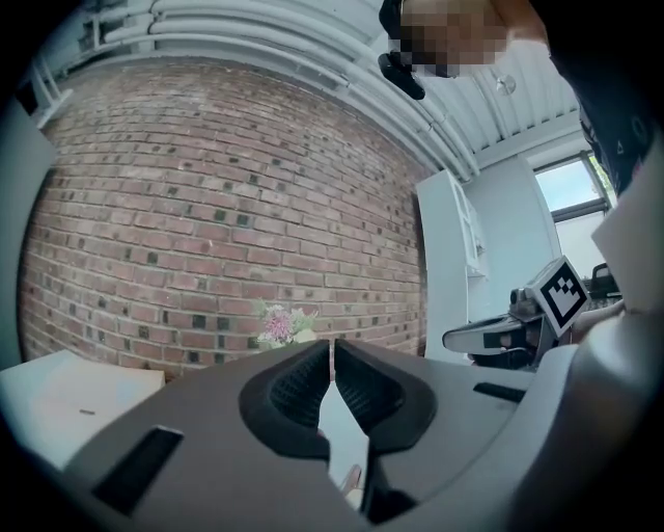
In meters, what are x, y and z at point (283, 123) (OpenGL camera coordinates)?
(-0.253, 0.749, -0.648)

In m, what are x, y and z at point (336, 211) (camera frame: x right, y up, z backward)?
(0.024, 0.250, -0.724)

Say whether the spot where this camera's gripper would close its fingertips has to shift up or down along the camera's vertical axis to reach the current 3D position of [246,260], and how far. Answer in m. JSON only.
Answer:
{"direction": "up", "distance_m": 0.066}

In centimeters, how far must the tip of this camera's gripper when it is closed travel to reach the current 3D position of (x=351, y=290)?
59.9

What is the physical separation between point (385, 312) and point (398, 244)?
0.426 m

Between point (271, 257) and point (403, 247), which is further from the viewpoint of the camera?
point (403, 247)

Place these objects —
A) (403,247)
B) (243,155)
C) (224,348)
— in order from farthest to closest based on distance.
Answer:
(403,247) > (243,155) > (224,348)

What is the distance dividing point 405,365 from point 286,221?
610mm

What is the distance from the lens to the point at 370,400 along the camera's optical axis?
6.3 centimetres

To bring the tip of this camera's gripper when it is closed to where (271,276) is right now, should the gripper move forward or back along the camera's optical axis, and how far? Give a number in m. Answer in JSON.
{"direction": "forward", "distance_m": 0.426}

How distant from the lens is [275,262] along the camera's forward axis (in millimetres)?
550

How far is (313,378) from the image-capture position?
0.264ft

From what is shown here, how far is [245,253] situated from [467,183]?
8.805 feet

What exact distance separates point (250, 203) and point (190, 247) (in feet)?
0.869

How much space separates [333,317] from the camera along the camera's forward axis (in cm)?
63.7

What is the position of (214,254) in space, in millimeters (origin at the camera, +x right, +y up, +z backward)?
(-388, 33, -449)

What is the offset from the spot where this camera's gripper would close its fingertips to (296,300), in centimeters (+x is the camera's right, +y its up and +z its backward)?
(-14.0, -8.4, -45.9)

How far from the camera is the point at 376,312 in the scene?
2.487 feet

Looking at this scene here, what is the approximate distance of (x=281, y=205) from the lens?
1.937ft

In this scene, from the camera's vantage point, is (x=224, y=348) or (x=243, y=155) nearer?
(x=224, y=348)

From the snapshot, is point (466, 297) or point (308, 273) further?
point (466, 297)

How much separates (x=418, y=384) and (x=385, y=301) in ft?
2.665

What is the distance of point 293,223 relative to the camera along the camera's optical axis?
0.606m

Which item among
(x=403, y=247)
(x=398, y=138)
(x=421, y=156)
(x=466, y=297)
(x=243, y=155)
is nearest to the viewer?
(x=243, y=155)

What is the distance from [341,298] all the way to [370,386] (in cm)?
61.1

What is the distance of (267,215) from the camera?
556 mm

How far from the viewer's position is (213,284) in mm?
436
